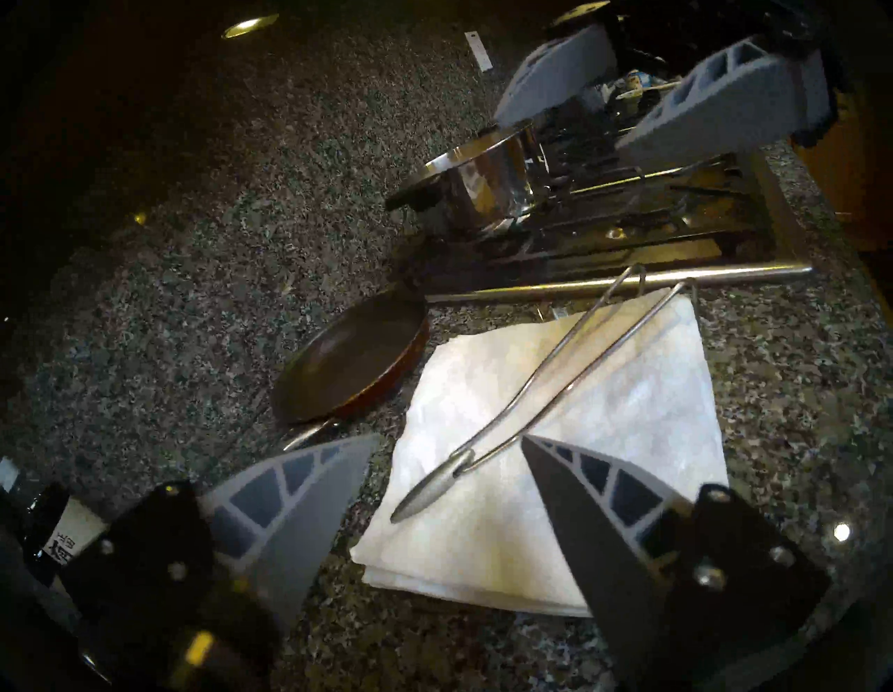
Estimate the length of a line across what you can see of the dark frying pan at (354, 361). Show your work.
Actual size: about 19.7 cm
Edge pixels: (281, 422), (425, 304)
Apparent size = sqrt((425 - 281)^2 + (422 - 304)^2) = 186 px
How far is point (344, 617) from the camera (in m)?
0.188
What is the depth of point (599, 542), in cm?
6.8
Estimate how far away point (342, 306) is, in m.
0.543
